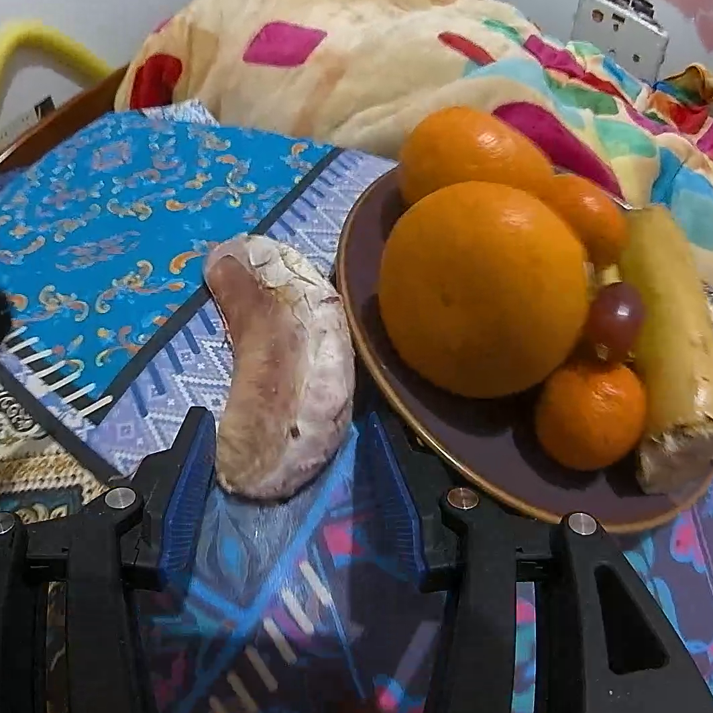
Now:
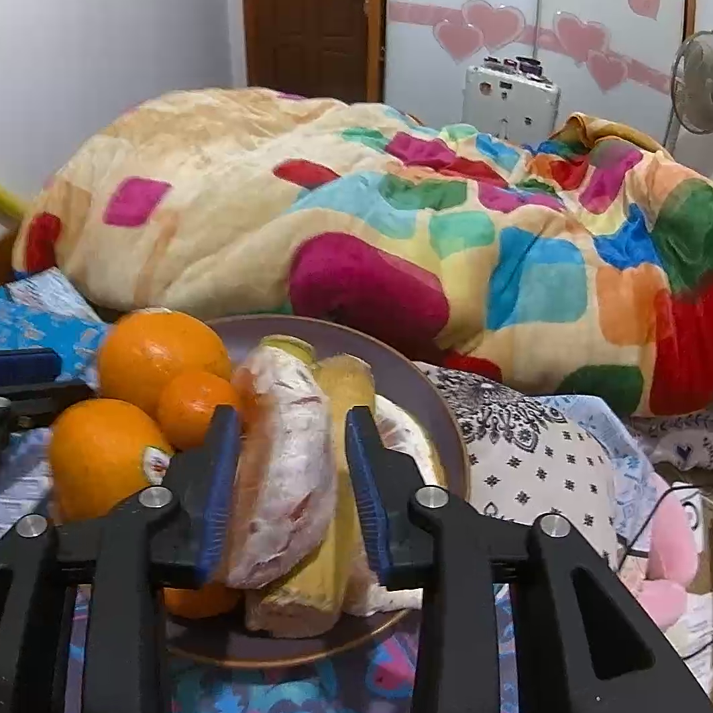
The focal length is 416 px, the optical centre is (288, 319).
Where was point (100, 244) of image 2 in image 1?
[242, 82]
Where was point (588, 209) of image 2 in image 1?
[708, 156]
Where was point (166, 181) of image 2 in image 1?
[318, 28]
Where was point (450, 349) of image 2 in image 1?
hidden
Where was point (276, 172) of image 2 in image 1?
[440, 38]
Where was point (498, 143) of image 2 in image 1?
[621, 70]
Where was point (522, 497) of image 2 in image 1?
out of view
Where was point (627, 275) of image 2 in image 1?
out of view
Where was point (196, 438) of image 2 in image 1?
[600, 245]
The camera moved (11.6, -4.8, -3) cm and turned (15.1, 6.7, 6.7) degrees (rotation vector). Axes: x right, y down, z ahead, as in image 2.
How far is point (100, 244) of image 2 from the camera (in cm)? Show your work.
Same point in image 1: (242, 82)
Lens distortion: too large to triangulate
Estimated depth ≈ 50.8 cm
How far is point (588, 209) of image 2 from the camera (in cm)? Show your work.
Same point in image 1: (708, 156)
Lens distortion: too large to triangulate
Estimated depth ≈ 54.9 cm
